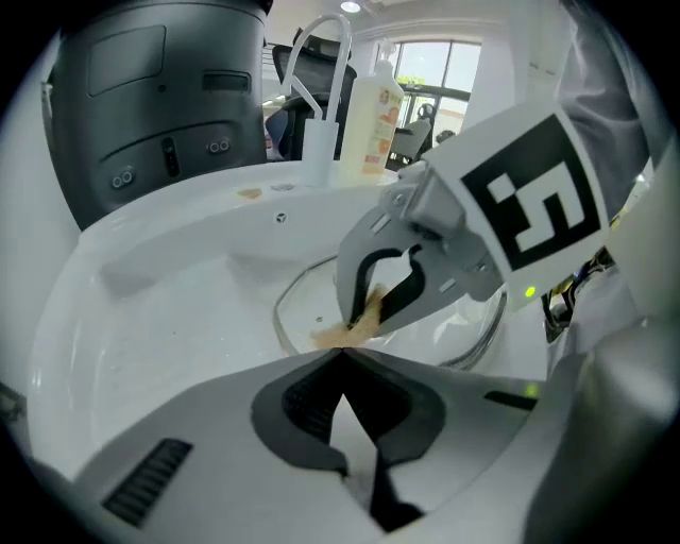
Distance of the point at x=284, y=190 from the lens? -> about 24.4 cm
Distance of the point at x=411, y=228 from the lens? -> about 9.9 cm
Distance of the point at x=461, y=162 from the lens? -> about 4.8 cm
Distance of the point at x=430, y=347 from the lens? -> about 23.0 cm
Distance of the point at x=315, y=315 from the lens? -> about 26.6 cm
